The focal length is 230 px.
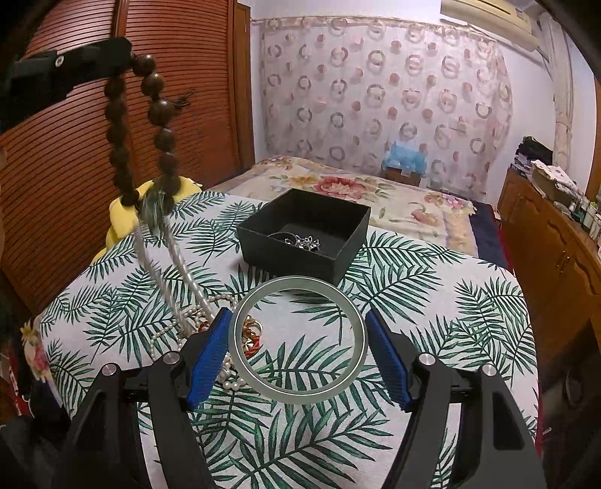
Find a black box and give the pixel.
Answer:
(304, 235)

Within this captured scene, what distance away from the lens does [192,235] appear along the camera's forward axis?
35.9 cm

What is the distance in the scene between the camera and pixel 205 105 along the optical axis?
95.1cm

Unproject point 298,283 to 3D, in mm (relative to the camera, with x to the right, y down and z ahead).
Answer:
(0, 16, 128)

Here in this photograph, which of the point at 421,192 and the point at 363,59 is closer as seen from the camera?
the point at 421,192

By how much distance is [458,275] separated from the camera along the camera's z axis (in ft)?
0.890

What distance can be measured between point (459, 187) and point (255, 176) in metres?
1.703

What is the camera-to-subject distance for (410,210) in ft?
3.323

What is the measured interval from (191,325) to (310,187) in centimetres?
107.1

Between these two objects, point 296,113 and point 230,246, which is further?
point 296,113

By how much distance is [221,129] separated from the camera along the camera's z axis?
1.123m

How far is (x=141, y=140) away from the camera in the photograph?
708 mm

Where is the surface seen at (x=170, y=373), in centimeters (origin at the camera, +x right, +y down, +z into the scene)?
(-4.4, 4.1, 6.3)

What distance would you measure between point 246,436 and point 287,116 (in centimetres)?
233.5

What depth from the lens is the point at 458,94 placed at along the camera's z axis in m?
1.193

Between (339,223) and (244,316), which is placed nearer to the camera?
(244,316)

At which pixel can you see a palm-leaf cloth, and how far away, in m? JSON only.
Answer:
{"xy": [432, 301], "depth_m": 0.241}

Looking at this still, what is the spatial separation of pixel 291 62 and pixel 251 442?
7.877 ft

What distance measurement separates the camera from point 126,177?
0.098 m
